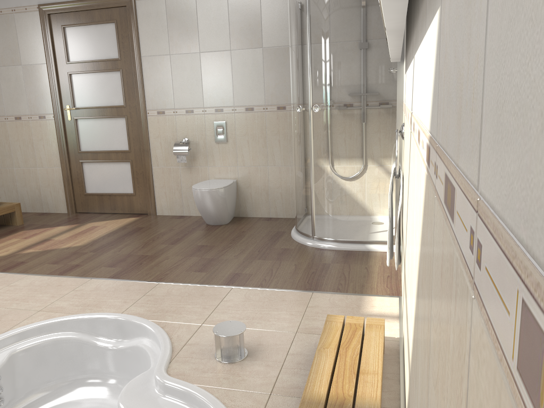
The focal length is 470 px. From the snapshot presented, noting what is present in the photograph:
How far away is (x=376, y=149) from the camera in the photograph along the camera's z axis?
3319 mm

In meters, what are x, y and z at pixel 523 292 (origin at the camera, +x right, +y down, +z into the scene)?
(0.10, 0.03, 0.18)

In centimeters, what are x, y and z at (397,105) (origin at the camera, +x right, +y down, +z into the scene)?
(86, -67, 322)

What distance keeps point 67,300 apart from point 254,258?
1.26 m

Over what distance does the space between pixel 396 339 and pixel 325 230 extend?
4.71ft

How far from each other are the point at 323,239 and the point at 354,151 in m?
0.72

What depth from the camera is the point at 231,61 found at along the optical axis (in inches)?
170

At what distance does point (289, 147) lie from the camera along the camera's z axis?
4364 mm

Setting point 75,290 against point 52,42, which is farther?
point 52,42

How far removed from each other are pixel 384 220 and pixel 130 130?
2.74 metres

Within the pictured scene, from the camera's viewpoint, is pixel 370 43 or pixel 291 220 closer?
pixel 370 43

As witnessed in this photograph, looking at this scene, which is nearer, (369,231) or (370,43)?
(370,43)

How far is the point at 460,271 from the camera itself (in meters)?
0.35

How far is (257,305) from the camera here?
2637 millimetres

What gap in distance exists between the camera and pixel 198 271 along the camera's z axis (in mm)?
3204

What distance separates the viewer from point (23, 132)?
5.05 metres

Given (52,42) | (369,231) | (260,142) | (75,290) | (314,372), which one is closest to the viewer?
(314,372)

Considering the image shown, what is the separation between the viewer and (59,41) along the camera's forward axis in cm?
472

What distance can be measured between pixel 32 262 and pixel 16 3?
282cm

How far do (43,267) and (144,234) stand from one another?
938 millimetres

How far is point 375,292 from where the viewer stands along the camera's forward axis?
8.98 ft

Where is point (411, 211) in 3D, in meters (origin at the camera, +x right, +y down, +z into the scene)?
(0.40, 0.02, 1.34)

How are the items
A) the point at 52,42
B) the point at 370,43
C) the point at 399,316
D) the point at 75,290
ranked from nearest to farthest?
1. the point at 399,316
2. the point at 75,290
3. the point at 370,43
4. the point at 52,42
